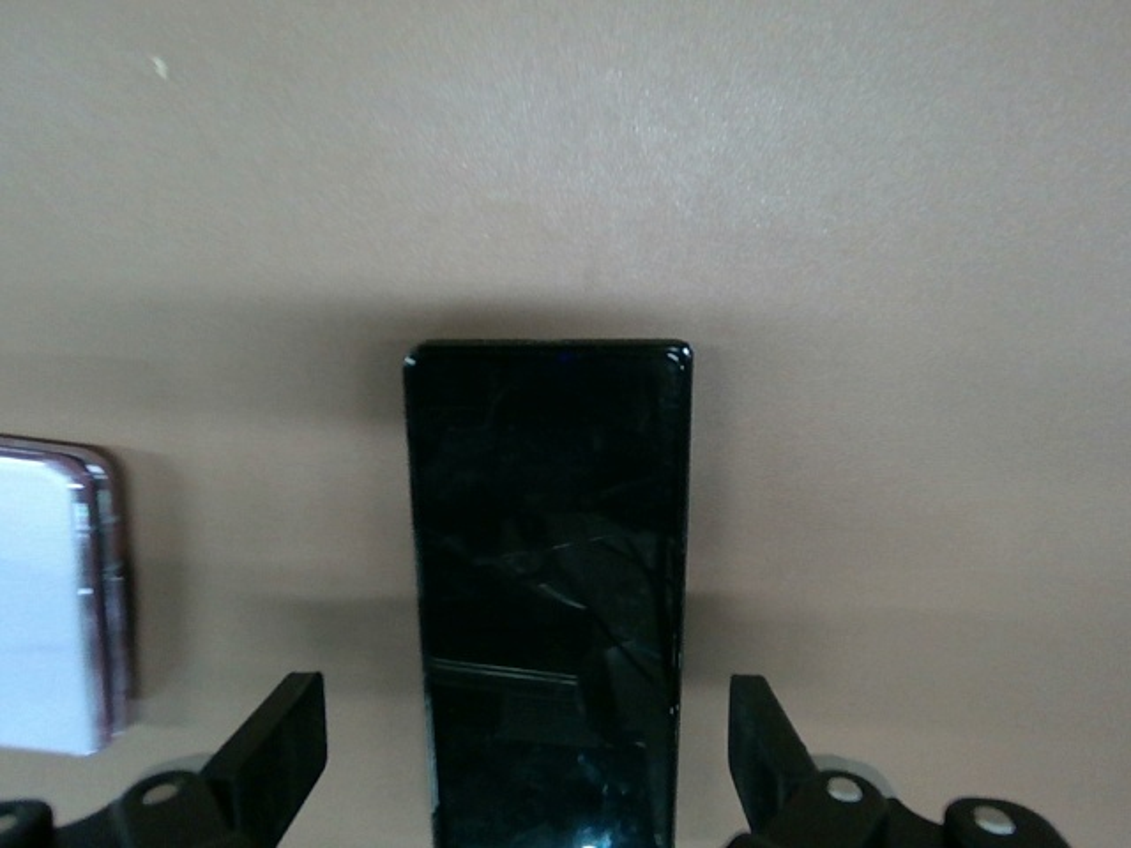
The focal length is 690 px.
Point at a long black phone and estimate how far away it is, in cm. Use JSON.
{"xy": [548, 585], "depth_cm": 17.2}
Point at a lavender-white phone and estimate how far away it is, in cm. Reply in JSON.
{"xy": [55, 592], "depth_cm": 17.5}
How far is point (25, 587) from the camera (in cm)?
17.4
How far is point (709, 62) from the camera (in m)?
0.157
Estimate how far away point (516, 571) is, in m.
0.171
